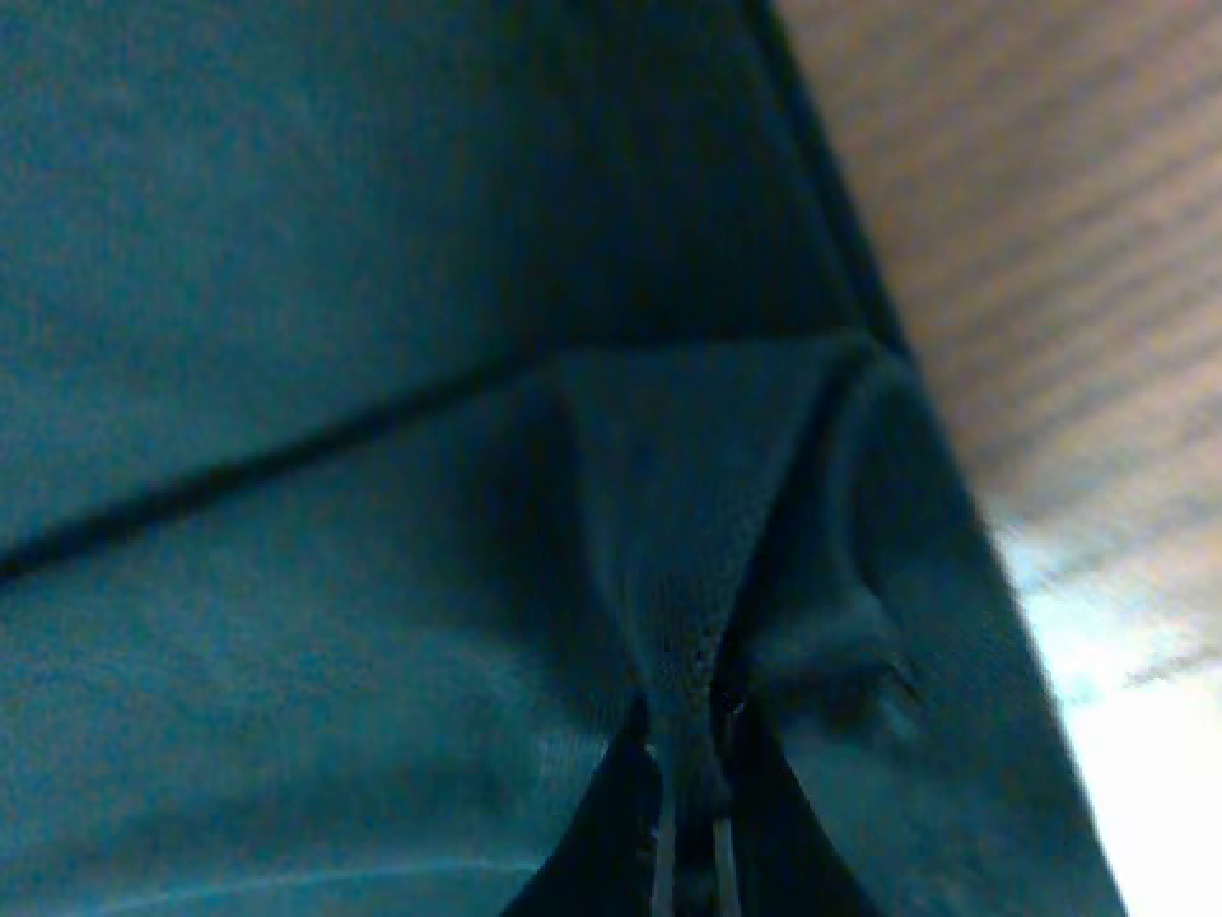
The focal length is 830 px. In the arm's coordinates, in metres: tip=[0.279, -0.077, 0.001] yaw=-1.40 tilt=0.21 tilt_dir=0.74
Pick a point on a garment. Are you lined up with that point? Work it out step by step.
Garment: pixel (395, 368)
Going straight down, the gripper lands at: (702, 689)
Gap right in the picture ≈ -0.039 m
Gap up in the picture ≈ 0.041 m
Picture right, in the arm's axes = (cos(yaw), sin(yaw)) = (cos(-1.40), sin(-1.40)) = (0.170, -0.985)
Picture up, in the arm's axes = (-sin(yaw), cos(yaw)) = (0.985, 0.170)
Move = gap right × picture right + gap up × picture up = -0.039 × (0.170, -0.985) + 0.041 × (0.985, 0.170) = (0.034, 0.045) m
Goal = tip + move = (0.279, -0.077) + (0.034, 0.045) = (0.313, -0.032) m
Length of the move = √(0.034² + 0.045²) = 0.056 m
Lined up (within 0.02 m)? 0.056 ≥ 0.02, so no
